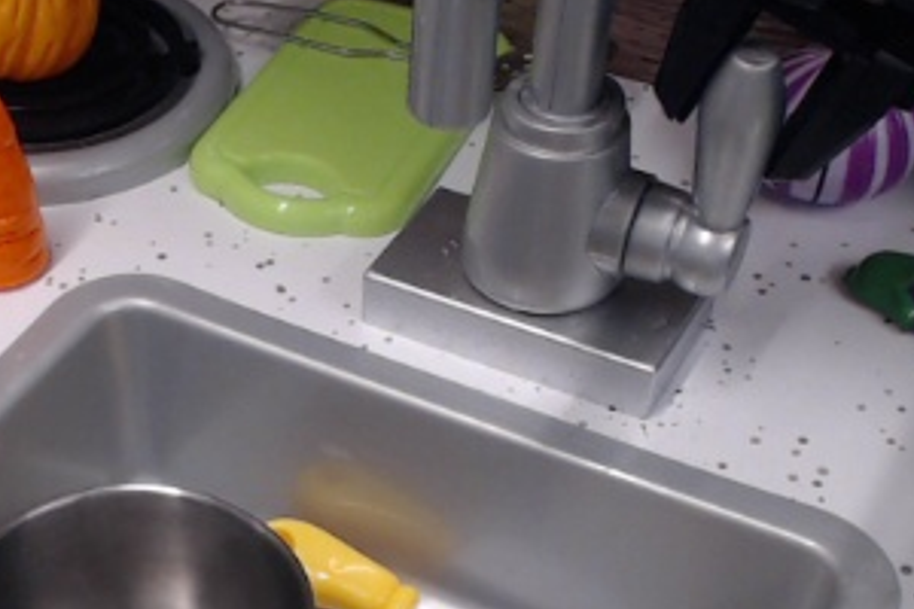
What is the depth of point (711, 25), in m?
0.457
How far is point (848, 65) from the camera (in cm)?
45.8
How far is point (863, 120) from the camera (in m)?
0.456
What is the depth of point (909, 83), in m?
0.444
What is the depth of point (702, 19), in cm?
45.7
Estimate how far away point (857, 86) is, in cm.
45.0
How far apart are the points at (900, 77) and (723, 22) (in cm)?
4.4
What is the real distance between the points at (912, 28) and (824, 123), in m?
0.031
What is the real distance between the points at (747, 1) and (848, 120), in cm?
4.0
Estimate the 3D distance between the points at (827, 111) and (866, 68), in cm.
1.7
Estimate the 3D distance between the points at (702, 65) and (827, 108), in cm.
3.3
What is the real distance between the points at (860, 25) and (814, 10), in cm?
1.1
